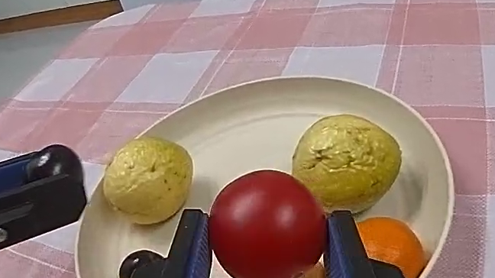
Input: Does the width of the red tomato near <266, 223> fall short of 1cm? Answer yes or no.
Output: no
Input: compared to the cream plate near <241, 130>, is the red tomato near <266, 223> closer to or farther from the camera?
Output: closer
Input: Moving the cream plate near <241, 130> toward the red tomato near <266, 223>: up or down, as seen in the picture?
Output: down
